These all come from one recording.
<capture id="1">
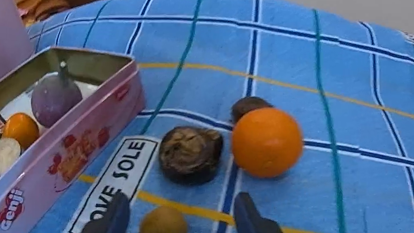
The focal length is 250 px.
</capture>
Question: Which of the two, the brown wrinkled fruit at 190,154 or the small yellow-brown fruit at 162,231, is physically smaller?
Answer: small yellow-brown fruit

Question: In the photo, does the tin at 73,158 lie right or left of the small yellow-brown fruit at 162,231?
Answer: left

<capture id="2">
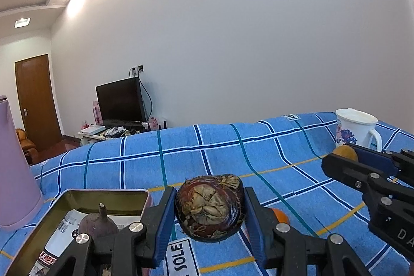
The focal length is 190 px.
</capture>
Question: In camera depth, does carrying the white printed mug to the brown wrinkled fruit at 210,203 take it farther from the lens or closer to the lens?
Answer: closer

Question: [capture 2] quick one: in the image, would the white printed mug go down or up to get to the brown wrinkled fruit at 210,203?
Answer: down

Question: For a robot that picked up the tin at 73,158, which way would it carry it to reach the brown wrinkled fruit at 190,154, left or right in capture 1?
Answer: right

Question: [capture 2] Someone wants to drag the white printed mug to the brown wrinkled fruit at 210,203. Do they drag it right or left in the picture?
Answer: left

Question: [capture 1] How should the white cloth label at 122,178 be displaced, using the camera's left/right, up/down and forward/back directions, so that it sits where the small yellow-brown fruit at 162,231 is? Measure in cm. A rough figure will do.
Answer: right by 3, down by 2 and back by 5

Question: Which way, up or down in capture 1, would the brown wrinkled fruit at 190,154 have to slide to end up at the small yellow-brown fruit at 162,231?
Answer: down

